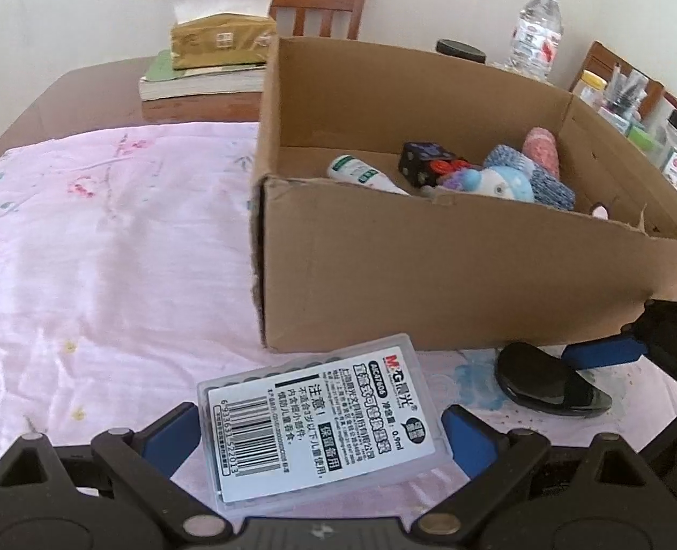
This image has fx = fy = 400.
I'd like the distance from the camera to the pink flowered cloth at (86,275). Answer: 8.5 inches
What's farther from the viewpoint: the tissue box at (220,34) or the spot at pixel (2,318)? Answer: the tissue box at (220,34)
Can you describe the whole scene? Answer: A gripper with blue pads is at a clear plastic case with a printed label, above a table covered partly by a pale pink floral cloth. Behind it is an open cardboard box holding a mix of small items. Farther back are tissues, a clear bottle and wooden chairs.
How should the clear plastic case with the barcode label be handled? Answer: Grip it gently by its sides and keep it level so the lid doesn't pop open and spill what's inside.
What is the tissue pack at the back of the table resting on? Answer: A book
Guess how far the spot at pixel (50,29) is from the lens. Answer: 34.1 inches
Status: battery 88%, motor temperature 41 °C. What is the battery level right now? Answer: The battery level is 88%.
